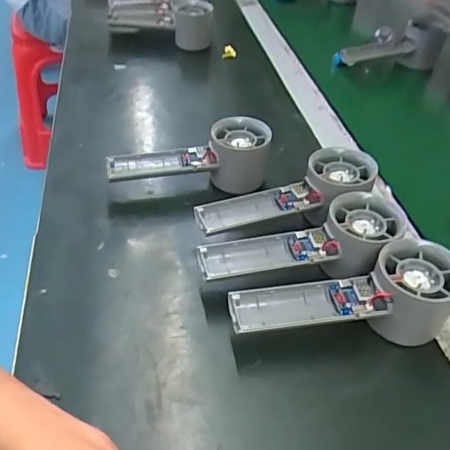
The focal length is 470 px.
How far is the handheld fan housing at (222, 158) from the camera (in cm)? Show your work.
Endpoints: (107, 157), (265, 172)
Real size ~ 16.0 cm
Apparent size = sqrt((265 - 107)**2 + (172 - 157)**2) = 159 px
Distance from the camera = focal length * real size / apparent size = 470 * 16.0 / 159 = 47.3 cm
